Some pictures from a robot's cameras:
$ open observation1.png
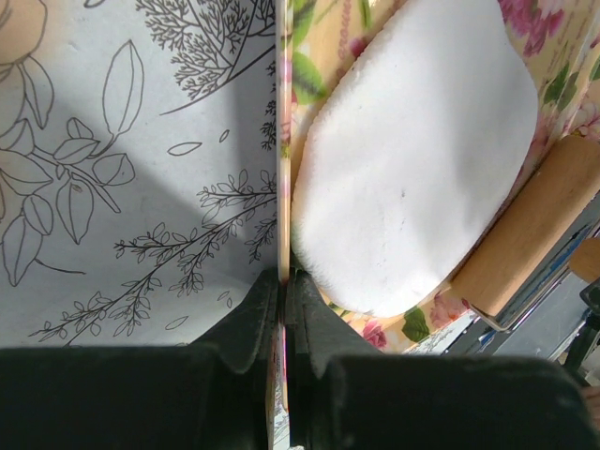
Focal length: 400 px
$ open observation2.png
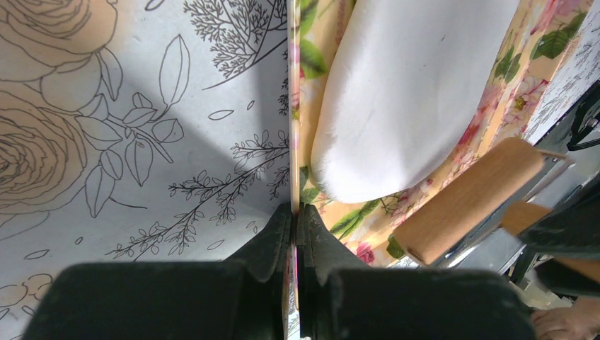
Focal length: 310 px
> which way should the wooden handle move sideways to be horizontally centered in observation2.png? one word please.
left
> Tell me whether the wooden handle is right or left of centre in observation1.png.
right
